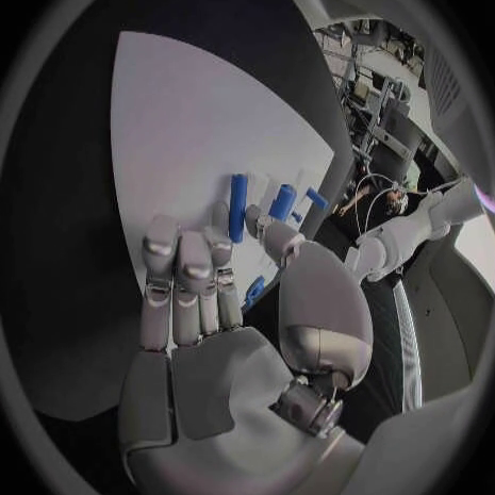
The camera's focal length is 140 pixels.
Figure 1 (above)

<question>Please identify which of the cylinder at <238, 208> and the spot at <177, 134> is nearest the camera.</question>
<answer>the spot at <177, 134></answer>
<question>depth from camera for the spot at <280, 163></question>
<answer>0.161 m</answer>
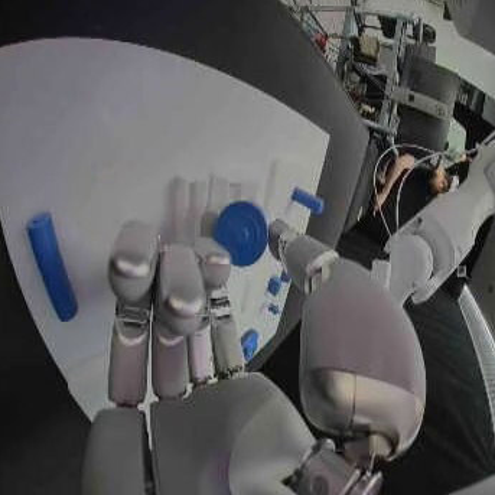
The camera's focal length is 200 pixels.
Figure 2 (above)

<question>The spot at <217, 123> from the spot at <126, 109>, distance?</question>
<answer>0.068 m</answer>
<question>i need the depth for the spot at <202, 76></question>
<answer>0.111 m</answer>
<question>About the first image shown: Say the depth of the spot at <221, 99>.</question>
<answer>0.077 m</answer>
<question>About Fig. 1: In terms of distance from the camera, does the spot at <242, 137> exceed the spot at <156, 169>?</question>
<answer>yep</answer>
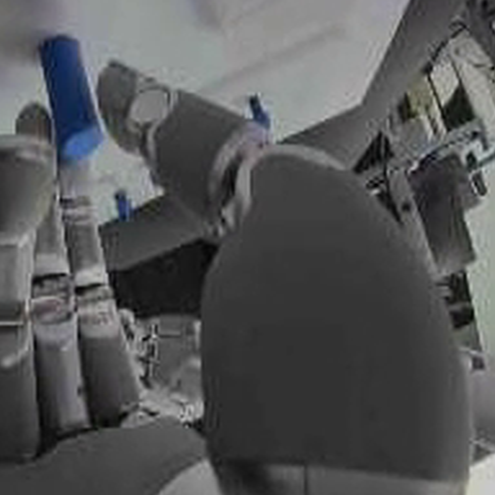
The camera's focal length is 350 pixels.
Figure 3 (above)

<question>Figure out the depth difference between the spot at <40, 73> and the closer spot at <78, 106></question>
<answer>0.023 m</answer>
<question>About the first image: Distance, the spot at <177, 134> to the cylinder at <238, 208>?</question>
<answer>0.072 m</answer>
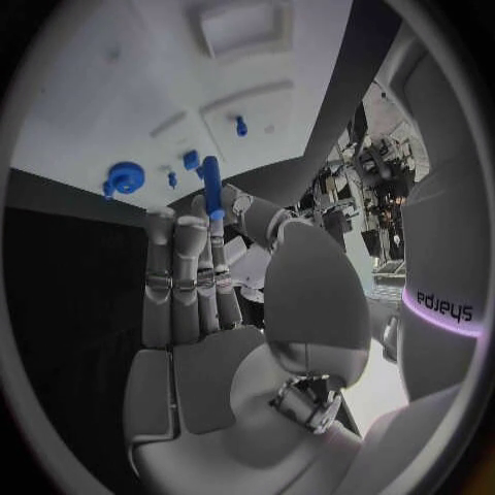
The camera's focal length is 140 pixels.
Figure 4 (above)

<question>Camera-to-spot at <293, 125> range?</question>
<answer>0.174 m</answer>
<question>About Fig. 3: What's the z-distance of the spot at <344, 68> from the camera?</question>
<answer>0.262 m</answer>
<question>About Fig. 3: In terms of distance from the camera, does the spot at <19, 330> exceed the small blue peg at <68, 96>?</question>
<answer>nope</answer>
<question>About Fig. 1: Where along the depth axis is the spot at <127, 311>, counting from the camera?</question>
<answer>0.123 m</answer>
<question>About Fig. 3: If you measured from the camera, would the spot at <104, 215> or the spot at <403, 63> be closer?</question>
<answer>the spot at <403, 63></answer>
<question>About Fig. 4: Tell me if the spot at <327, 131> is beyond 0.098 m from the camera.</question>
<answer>yep</answer>
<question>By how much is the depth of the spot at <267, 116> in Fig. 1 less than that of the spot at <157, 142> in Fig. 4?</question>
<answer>0.031 m</answer>
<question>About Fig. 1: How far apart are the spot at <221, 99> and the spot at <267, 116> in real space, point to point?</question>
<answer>0.052 m</answer>
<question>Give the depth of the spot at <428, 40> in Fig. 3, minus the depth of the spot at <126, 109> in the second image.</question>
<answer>0.195 m</answer>
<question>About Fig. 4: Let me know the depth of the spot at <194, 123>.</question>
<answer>0.137 m</answer>
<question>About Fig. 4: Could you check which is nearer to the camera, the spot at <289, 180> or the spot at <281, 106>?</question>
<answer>the spot at <281, 106></answer>
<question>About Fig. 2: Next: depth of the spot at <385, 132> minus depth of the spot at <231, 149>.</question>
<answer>0.718 m</answer>
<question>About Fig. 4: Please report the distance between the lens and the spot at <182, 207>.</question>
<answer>0.365 m</answer>
